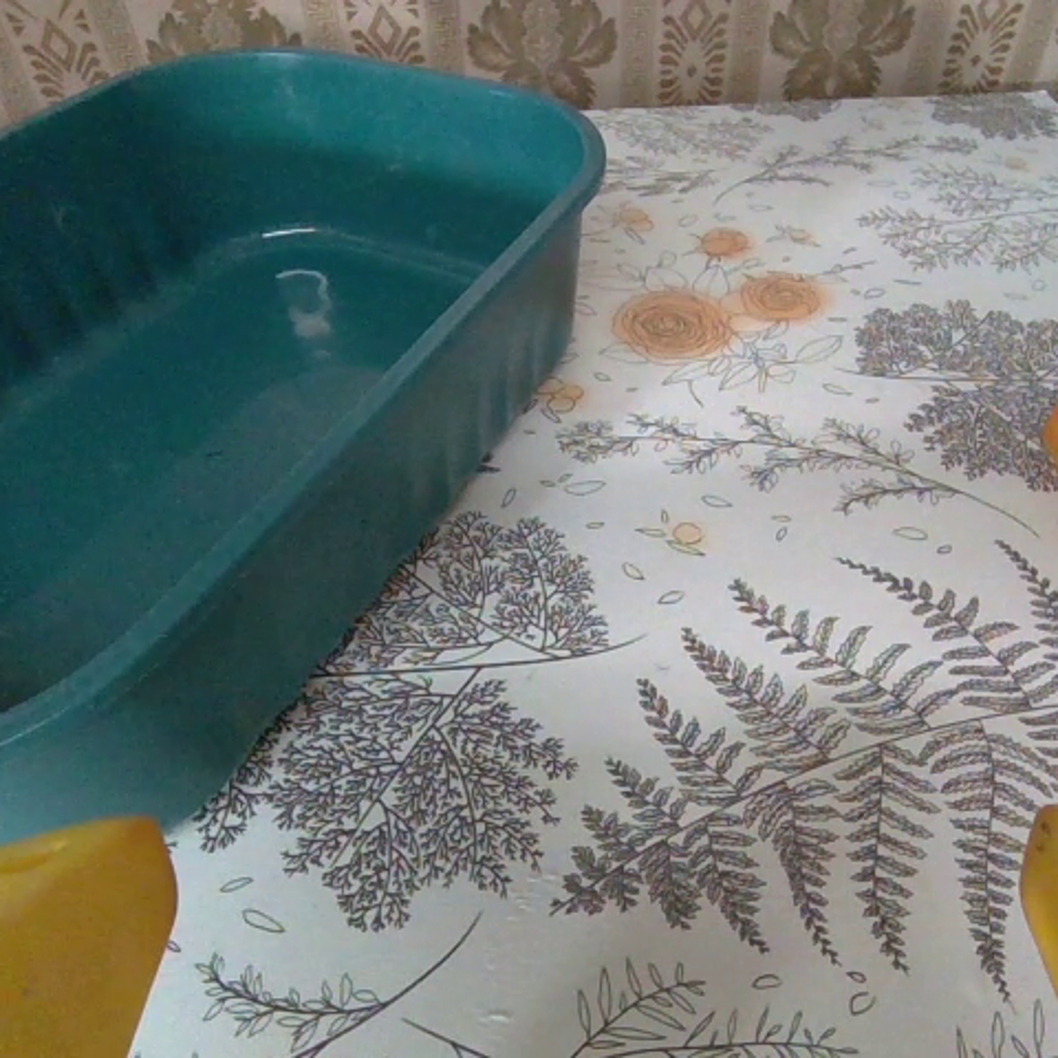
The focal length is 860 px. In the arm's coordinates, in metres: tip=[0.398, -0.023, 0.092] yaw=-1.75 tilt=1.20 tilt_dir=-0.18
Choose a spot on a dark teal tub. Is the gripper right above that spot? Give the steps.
Dark teal tub: pixel (217, 320)
Spot straight below the gripper: (601, 1039)
Offset right in the picture ≈ -0.122 m
Offset up in the picture ≈ 0.206 m
Picture right, in the arm's axes = (cos(yaw), sin(yaw)) = (cos(-1.75), sin(-1.75)) = (-0.178, -0.984)
Picture up, in the arm's axes = (-sin(yaw), cos(yaw)) = (0.984, -0.178)
Move = offset right * picture right + offset up * picture up = -0.122 * (-0.178, -0.984) + 0.206 * (0.984, -0.178) = (0.224, 0.083) m
Goal = tip + move = (0.398, -0.023) + (0.224, 0.083) = (0.622, 0.060) m
Length of the move = sqrt(0.224^2 + 0.083^2) = 0.239 m
Lined up (within 0.02 m)? 0.239 >= 0.02, so no
